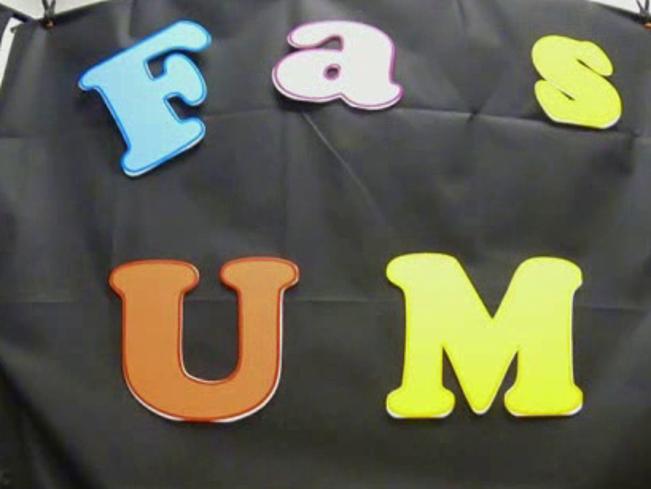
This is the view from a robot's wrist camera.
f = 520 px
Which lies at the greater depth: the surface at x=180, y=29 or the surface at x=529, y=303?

The surface at x=180, y=29

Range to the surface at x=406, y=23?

903 millimeters

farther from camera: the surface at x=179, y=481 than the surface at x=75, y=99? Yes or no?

No

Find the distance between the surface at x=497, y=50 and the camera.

876 millimeters

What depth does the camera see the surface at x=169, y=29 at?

937 millimeters

